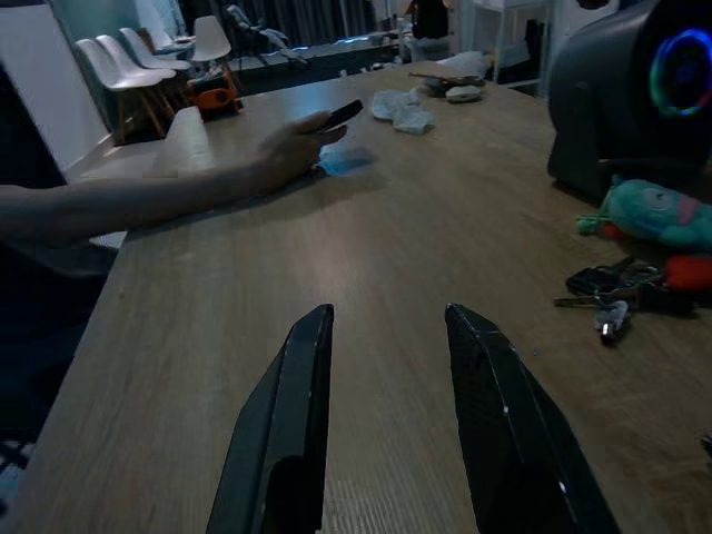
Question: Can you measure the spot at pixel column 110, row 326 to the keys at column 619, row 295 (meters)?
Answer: 0.439 m

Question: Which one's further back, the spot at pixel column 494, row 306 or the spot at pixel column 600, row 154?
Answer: The spot at pixel column 600, row 154

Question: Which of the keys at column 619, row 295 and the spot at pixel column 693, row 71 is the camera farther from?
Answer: The spot at pixel column 693, row 71

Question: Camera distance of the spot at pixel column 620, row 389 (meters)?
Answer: 0.282 m

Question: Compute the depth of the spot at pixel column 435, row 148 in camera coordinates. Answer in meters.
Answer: 0.669 m

